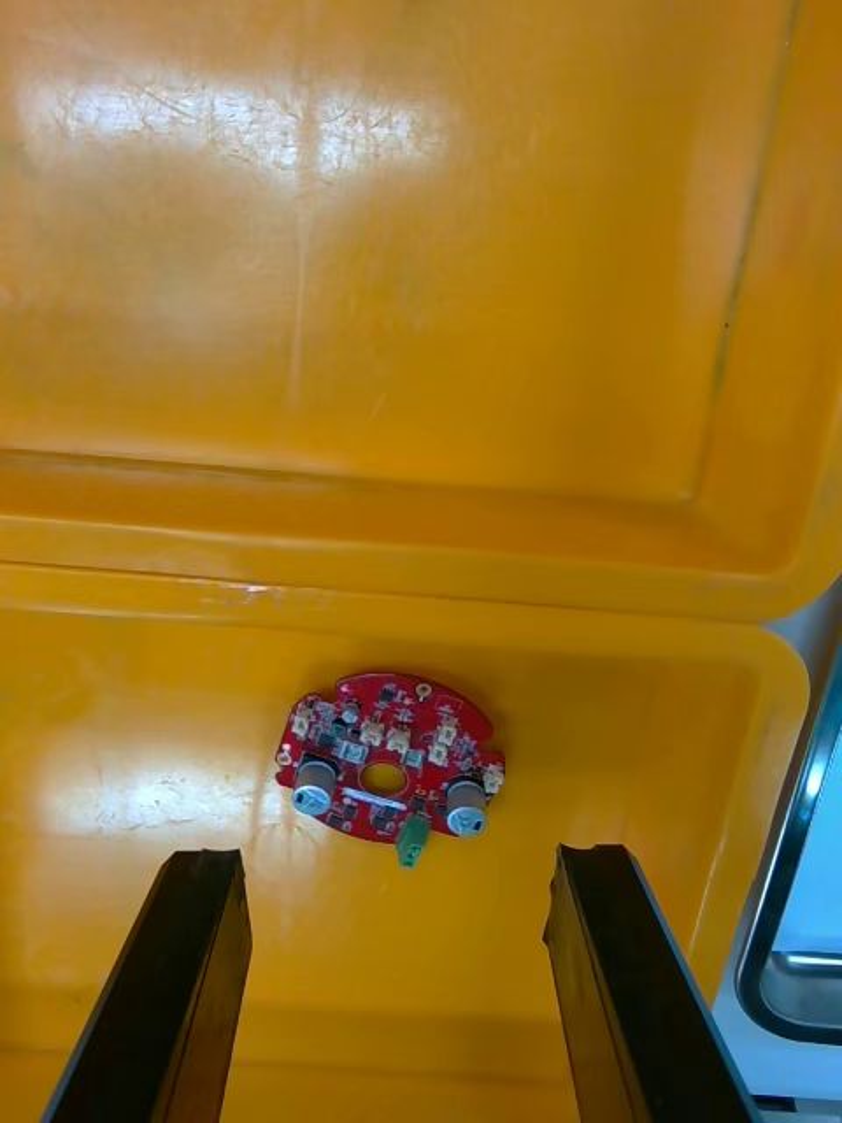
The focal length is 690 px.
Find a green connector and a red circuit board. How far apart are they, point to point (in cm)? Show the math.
Green connector: at (413, 836), depth ≈ 28.7 cm
Red circuit board: at (434, 739), depth ≈ 27.2 cm
Gap in the image plane ≈ 4.6 cm
Depth gap = 28.7 - 27.2 = 1.5 cm
Total distance = √(gap in the image plane² + depth gap²) = √(4.6² + 1.5²) = 4.8 cm
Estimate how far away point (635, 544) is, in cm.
21.8
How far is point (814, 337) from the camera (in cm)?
19.8
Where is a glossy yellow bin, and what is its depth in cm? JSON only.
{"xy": [118, 727], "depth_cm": 28.7}
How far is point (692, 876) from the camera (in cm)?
24.3
